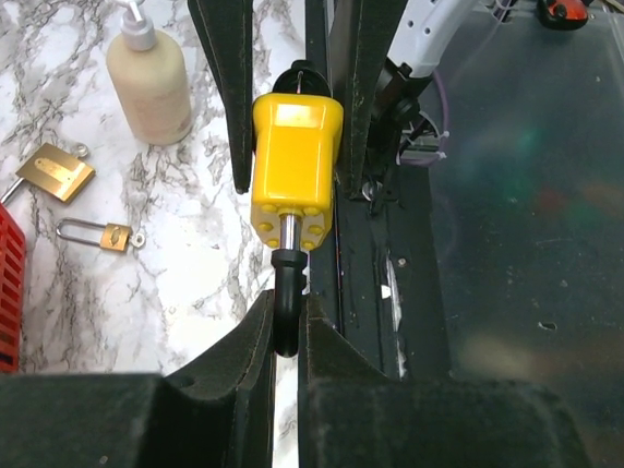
Tell me if the surface at (609, 384) is nearer to the camera than 95 cm.
yes
Tell me how far into the scene the surface at (381, 45) sits, measured from the camera. Give it in cm. Leave out the unit.
12.5
the surface at (343, 134) or the surface at (586, 198) nearer to camera
surface at (343, 134)
At what distance from the camera does the surface at (212, 284) appear in cm? Leave out the unit.
47.5
I'd like the distance from the camera to the surface at (131, 102). Give it in cm. Leave out the unit.
45.3
From where this photo was taken, how far away is the surface at (186, 359) in cm? Leave out the unit.
44.0
